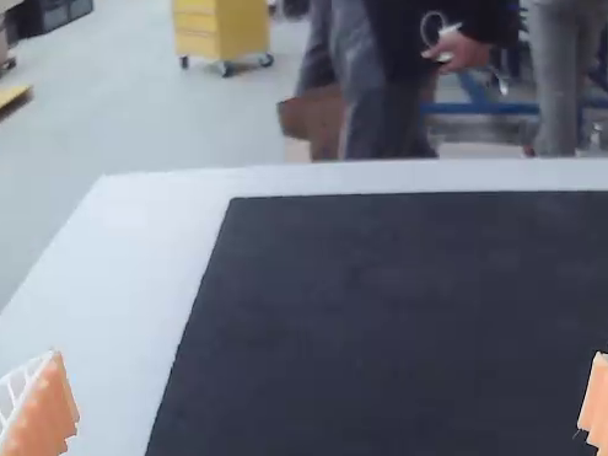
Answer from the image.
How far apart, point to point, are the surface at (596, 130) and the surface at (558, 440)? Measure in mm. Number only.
2617

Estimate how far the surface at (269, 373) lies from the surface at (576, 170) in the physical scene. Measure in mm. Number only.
641

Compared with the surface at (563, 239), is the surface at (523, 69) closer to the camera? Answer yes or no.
No

